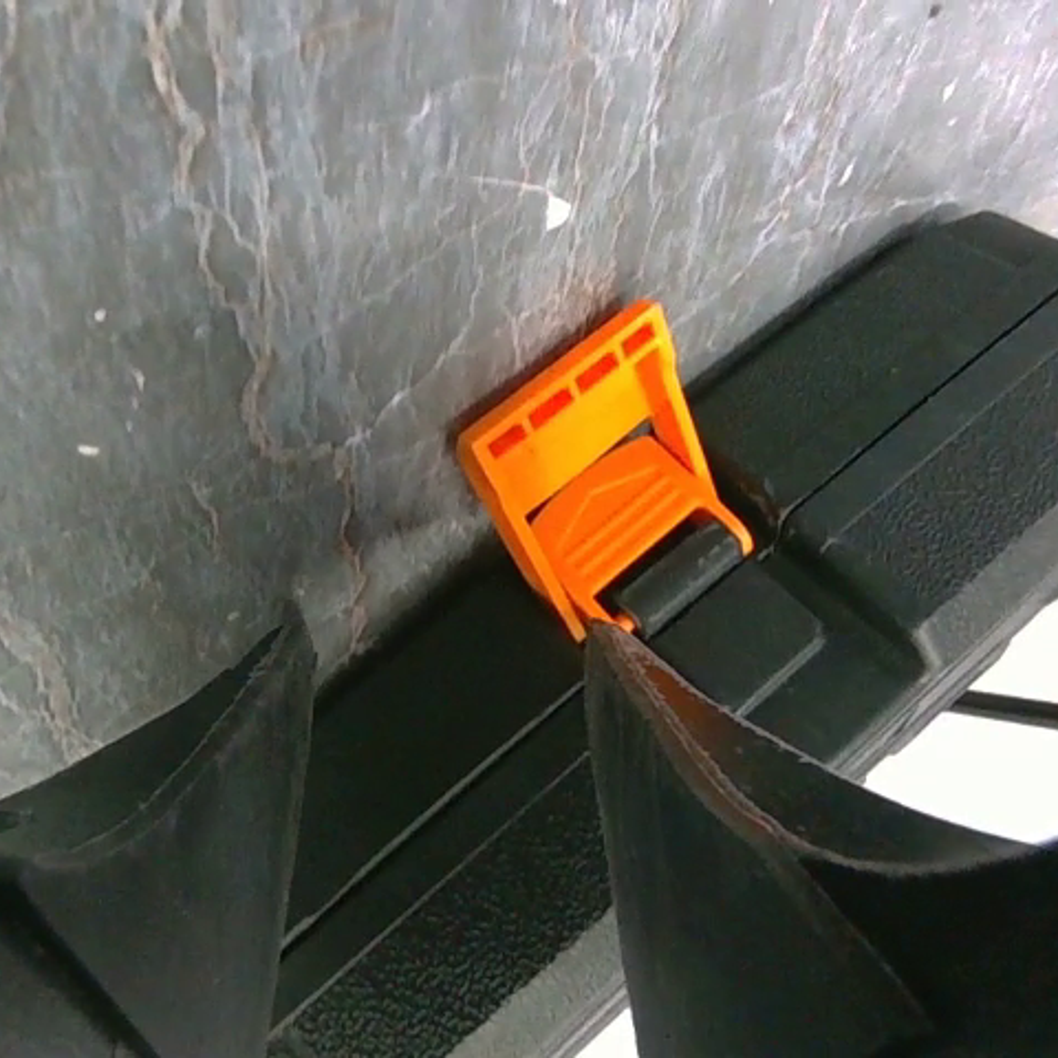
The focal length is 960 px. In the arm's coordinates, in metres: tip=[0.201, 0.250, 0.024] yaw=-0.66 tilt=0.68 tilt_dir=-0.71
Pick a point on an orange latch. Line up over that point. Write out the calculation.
Orange latch: pixel (613, 490)
Spot straight below the gripper: (382, 571)
Error right in the picture ≈ 0.038 m
Error up in the picture ≈ 0.005 m
Picture right, in the arm's axes = (cos(yaw), sin(yaw)) = (cos(-0.66), sin(-0.66)) = (0.790, -0.613)
Picture up, in the arm's axes = (-sin(yaw), cos(yaw)) = (0.613, 0.790)
Move = error right × picture right + error up × picture up = 0.038 × (0.790, -0.613) + 0.005 × (0.613, 0.790) = (0.033, -0.019) m
Goal = tip + move = (0.201, 0.250) + (0.033, -0.019) = (0.234, 0.231) m
Distance to move = √(0.033² + (-0.019)²) = 0.038 m
Already lined up (within 0.02 m)? 0.038 ≥ 0.02, so no
